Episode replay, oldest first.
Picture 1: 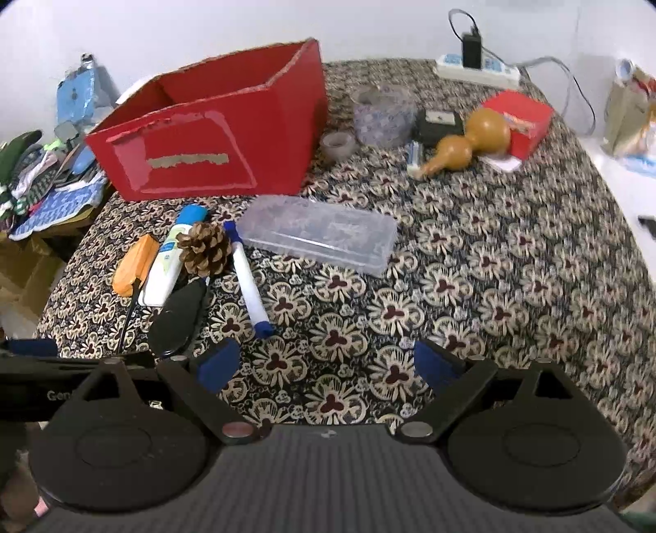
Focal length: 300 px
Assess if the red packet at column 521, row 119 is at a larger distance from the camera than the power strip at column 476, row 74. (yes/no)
No
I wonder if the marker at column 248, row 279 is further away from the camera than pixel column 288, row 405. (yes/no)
Yes
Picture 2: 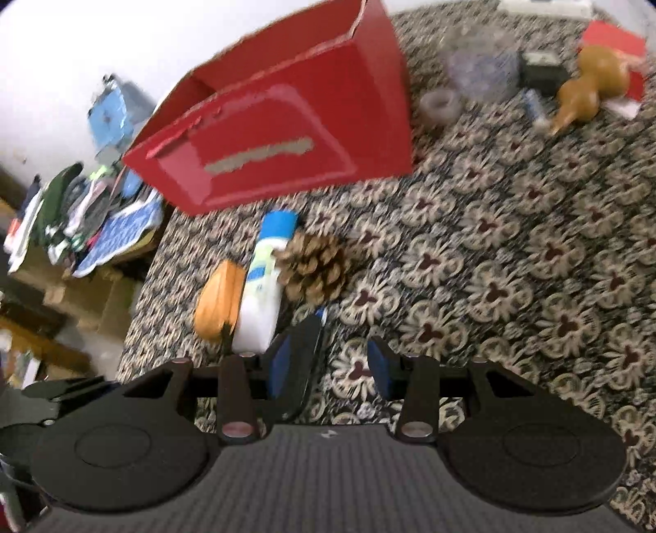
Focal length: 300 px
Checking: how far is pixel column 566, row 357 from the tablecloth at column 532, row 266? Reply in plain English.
From pixel column 566, row 357 to the tablecloth at column 532, row 266 it is 0.062m.
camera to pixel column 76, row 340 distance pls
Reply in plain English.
The camera depth at pixel column 76, row 340 is 2.072m.
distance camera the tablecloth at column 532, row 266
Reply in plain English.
In this image, the depth of the tablecloth at column 532, row 266 is roughly 0.162m.
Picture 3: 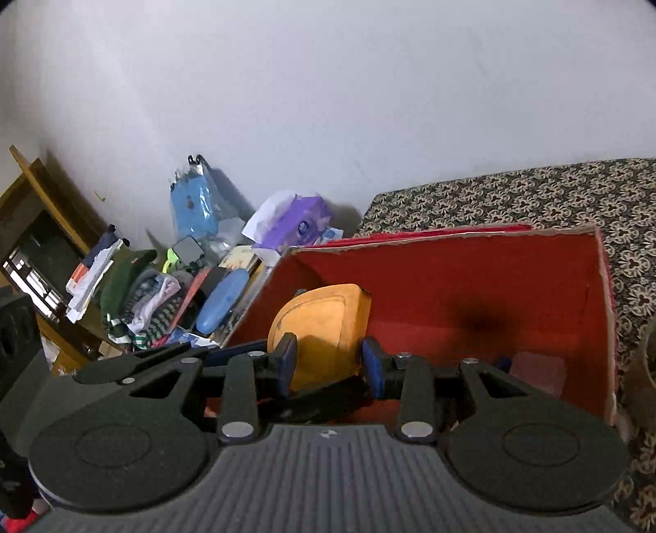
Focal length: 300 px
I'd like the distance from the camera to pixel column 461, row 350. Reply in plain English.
The camera sees pixel column 461, row 350 at a depth of 0.271m.
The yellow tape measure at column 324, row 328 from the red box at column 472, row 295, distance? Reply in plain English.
The distance separating the yellow tape measure at column 324, row 328 and the red box at column 472, row 295 is roughly 0.162m.
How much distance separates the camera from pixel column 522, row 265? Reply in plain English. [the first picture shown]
From the lens, pixel column 522, row 265 is about 0.231m away.
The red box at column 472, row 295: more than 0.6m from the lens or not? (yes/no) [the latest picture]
No
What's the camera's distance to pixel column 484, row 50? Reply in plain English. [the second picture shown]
Measured from the camera, pixel column 484, row 50 is 0.241m away.
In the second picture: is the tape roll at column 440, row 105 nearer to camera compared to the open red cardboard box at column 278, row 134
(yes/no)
No
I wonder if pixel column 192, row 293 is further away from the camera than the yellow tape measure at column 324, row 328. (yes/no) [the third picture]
Yes
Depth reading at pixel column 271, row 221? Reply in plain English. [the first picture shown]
Pixel column 271, row 221 lies at roughly 0.289m from the camera.
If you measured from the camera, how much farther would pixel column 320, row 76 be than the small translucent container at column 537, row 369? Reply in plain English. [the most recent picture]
From the camera, pixel column 320, row 76 is more distant than the small translucent container at column 537, row 369 by 0.256m.
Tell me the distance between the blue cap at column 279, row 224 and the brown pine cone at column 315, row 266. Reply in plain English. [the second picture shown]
The straight-line distance between the blue cap at column 279, row 224 and the brown pine cone at column 315, row 266 is 0.074m.
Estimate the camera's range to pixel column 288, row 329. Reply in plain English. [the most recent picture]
In camera coordinates, pixel column 288, row 329 has a depth of 0.152m.
